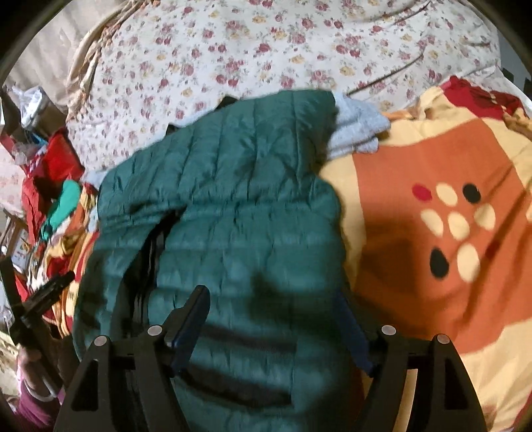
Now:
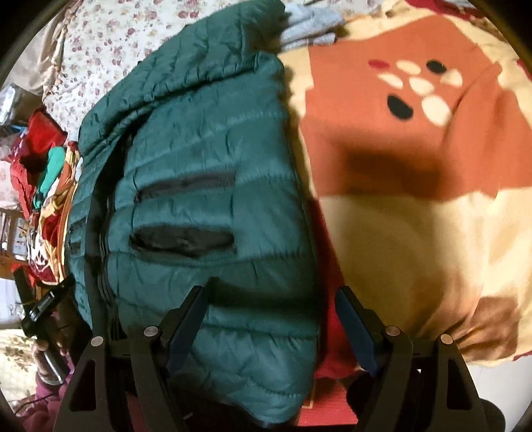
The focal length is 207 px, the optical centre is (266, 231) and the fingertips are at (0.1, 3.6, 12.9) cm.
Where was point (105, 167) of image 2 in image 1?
[132, 263]
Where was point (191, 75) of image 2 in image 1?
[239, 192]
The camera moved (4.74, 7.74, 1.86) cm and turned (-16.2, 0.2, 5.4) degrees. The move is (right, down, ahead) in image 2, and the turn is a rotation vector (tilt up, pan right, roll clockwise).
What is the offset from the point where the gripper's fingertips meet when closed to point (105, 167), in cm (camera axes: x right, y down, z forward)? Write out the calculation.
Same point in image 1: (132, 263)
Lens distortion: too large to triangulate
Depth ≈ 20.0 cm
Right of the camera ≈ -21.3 cm
Down from the camera ≈ -8.4 cm
Offset = (right, down, depth) − fingertips = (-21.3, -8.4, 20.0) − (0.1, 3.6, 12.9) = (-21.4, -12.0, 7.1) cm
Would closing now pinch that exact spot? no
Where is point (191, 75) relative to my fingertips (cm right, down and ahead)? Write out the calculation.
Same point in image 1: (239, 192)
Lens distortion: too large to triangulate
Depth ≈ 16.7 cm
Right of the camera ≈ -8.3 cm
Down from the camera ≈ -17.2 cm
Offset = (right, down, depth) − fingertips = (-8.3, -17.2, 16.7) − (0.1, 3.6, 12.9) = (-8.4, -20.8, 3.8) cm
Would closing now pinch that exact spot? no
